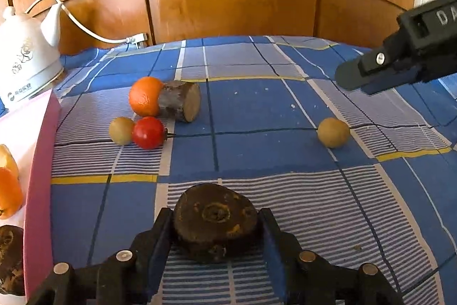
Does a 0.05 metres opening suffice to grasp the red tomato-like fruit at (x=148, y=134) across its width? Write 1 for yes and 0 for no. 1
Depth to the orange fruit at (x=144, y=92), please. About 0.180 metres.
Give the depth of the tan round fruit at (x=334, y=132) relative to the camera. Somewhere near 0.152 metres.
